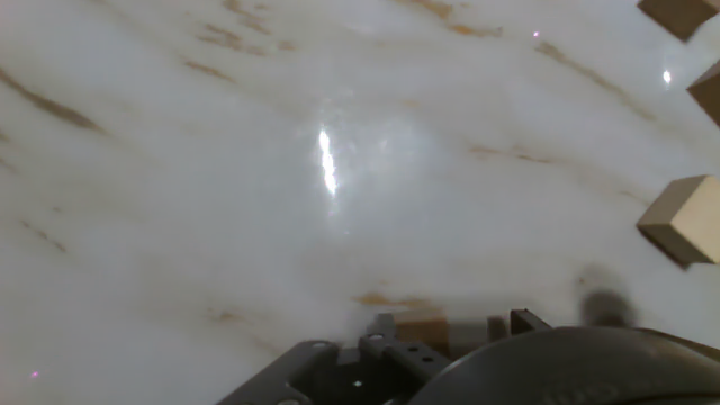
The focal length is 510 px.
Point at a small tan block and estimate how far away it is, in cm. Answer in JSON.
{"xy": [678, 224], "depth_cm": 23.3}
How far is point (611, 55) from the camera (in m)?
0.267
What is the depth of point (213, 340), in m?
0.256
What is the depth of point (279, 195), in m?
0.261
